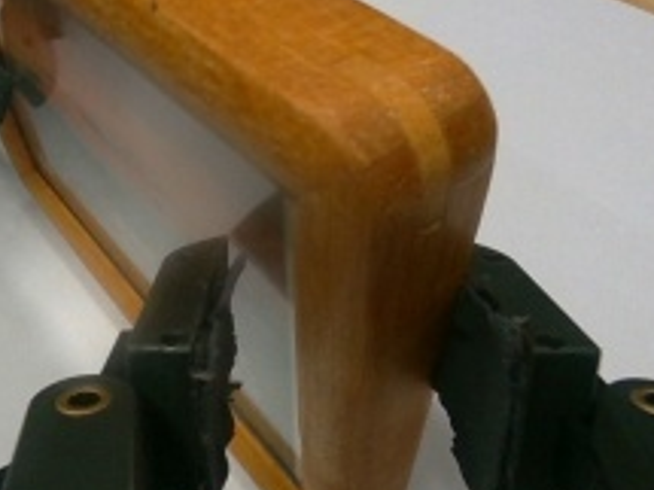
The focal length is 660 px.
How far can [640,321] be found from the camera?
0.689 feet

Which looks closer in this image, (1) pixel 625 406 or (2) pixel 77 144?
(1) pixel 625 406

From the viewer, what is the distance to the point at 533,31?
1.161 ft

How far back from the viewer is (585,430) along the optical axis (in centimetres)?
7.4

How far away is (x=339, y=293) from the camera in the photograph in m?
0.074

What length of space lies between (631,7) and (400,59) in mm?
364

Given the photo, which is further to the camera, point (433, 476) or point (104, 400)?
point (433, 476)

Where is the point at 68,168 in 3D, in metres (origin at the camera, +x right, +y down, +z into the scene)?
(-0.076, -0.022, 0.188)

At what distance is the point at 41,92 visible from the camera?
17.3cm

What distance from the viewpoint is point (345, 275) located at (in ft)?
0.238

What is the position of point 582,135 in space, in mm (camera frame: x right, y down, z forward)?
(104, -45, 284)

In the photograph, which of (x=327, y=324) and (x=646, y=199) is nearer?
(x=327, y=324)

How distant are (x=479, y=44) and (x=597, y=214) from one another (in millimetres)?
132

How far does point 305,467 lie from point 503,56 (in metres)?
0.274

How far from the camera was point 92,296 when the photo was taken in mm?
202

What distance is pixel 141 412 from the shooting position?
2.67 inches

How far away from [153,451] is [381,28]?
0.180 ft
